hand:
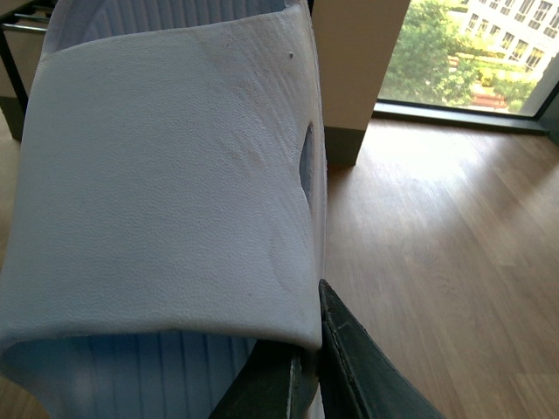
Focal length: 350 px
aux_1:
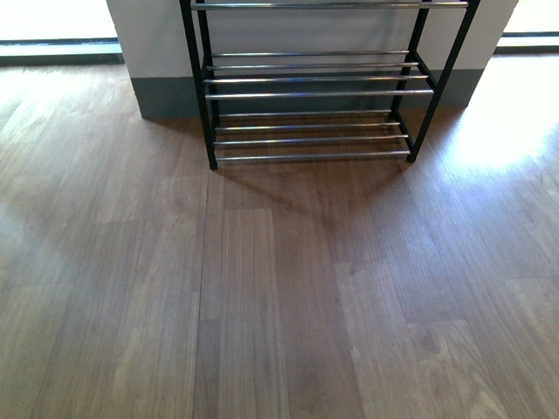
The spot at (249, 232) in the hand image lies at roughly 7.0 cm from the camera.
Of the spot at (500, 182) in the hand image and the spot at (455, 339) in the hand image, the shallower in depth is the spot at (455, 339) in the hand image.
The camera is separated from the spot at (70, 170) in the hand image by 7.4 cm.
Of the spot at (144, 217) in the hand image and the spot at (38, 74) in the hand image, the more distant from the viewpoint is the spot at (38, 74) in the hand image.
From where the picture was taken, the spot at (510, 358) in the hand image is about 59.7 cm away.
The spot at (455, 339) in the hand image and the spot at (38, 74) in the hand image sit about 68.7 cm from each other.
